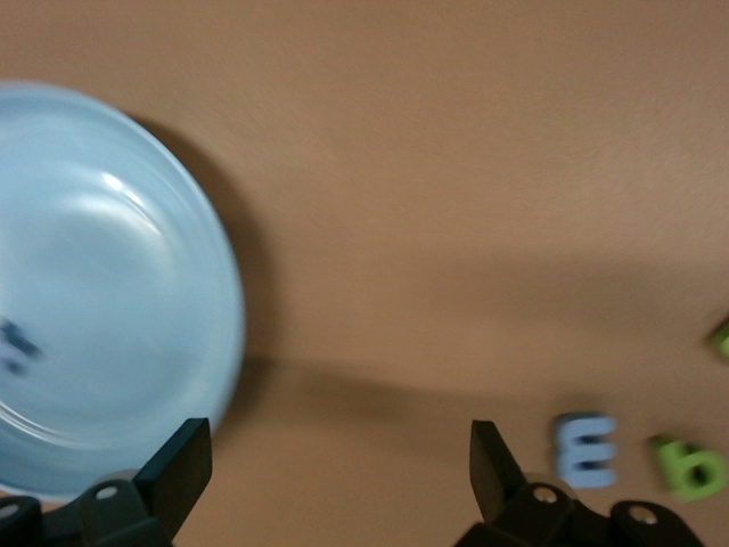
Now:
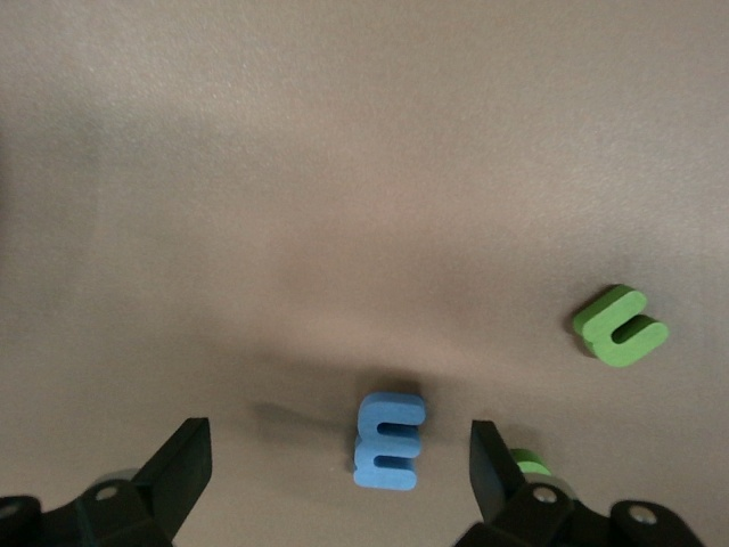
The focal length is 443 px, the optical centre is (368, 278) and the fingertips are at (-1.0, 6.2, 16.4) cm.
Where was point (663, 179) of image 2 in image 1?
out of view
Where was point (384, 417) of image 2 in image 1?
[580, 432]
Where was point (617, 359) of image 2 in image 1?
out of view
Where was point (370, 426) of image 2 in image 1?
[569, 440]
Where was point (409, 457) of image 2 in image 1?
[605, 460]
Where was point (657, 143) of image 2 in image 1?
out of view
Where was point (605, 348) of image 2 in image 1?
out of view
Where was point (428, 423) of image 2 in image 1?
[612, 432]
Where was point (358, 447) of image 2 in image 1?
[561, 456]
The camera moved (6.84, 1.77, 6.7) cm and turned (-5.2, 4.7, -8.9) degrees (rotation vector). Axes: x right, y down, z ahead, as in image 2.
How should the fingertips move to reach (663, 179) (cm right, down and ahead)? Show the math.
Same point in image 1: out of view, so can't triangulate
Depth ≈ 14.7 cm
Right of the camera = (x - centre x) × depth / focal length = (663 - 368) × 14.7 / 443 = 9.8 cm
Down from the camera = (y - centre y) × depth / focal length = (179 - 278) × 14.7 / 443 = -3.3 cm
From the fingertips = (right, down, depth) - fingertips = (9.8, -3.3, 14.7) - (-1.0, 6.2, 16.4) = (10.8, -9.5, -1.7) cm
If I closed now, would that point be between the fingertips? no
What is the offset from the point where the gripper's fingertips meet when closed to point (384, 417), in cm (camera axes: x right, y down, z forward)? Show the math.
Same point in image 1: (580, 432)
Lens distortion: small
With the camera's turn undone = (580, 432) rotated by (5.2, -4.7, 8.9) degrees = (510, 410)
Disparity in x = 510 - 384 = 126 px
Pixels from centre = 510 - 368 = 142 px
Depth = (focal length × move right - pixels from centre × move ahead) / disparity = (443 × 6.84 - 142 × 6.7) / 126 = (3030.12 - 951.4) / 126 = 2078.72 / 126 = 16.5 cm
Right of the camera = (x - centre x) × depth / focal length = (384 - 368) × 16.5 / 443 = 0.6 cm
Down from the camera = (y - centre y) × depth / focal length = (417 - 278) × 16.5 / 443 = 5.2 cm
From the fingertips = (right, down, depth) - fingertips = (0.6, 5.2, 16.5) - (-1.0, 6.2, 16.4) = (1.6, -1.0, 0.1) cm
If I closed now, would that point be between the fingertips? yes
